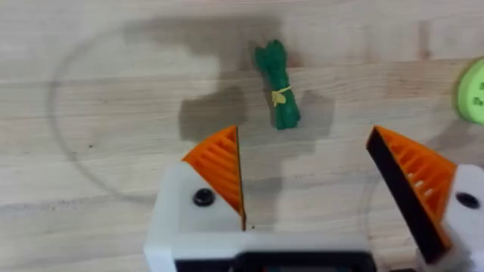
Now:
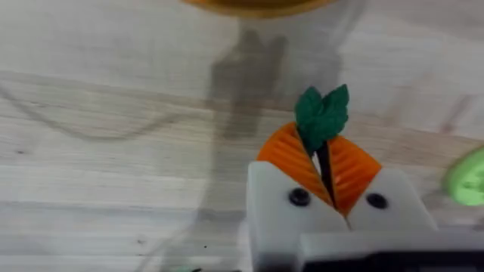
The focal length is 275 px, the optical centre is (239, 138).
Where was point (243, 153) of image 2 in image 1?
[259, 114]
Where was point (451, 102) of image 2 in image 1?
[416, 30]
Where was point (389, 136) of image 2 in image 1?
[377, 72]
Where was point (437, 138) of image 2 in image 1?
[421, 65]
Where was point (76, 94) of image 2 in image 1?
[126, 88]
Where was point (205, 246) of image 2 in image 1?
[250, 219]
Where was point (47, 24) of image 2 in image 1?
[104, 40]
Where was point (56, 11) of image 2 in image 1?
[110, 30]
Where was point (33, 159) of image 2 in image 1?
[100, 151]
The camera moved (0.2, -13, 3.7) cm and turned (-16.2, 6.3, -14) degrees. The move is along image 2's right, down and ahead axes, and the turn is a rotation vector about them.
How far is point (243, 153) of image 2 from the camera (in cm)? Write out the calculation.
In image 1: (259, 114)
Lens distortion: small
Without the rotation = (259, 114) rotated by (16.2, -6.3, 14) degrees = (245, 35)
Disparity in y = 35 − 153 = -118 px
Pixels from centre = 35 − 138 = -103 px
Depth = (focal length × move down − pixels from centre × move ahead) ÷ disparity = (275 × (-13) − (-103) × 3.7) ÷ (-118) = (-3575 − (-381.1)) ÷ (-118) = -3193.9 ÷ (-118) = 27.1 cm
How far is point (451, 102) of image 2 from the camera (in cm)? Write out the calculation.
In image 1: (416, 30)
Lens distortion: small
Without the rotation = (416, 30) rotated by (16.2, -6.3, 14) degrees = (428, -11)
Disparity in y = -11 − 102 = -113 px
Pixels from centre = -11 − 138 = -149 px
Depth = (focal length × move down − pixels from centre × move ahead) ÷ disparity = (275 × (-13) − (-149) × 3.7) ÷ (-113) = (-3575 − (-551.3)) ÷ (-113) = -3023.7 ÷ (-113) = 26.8 cm
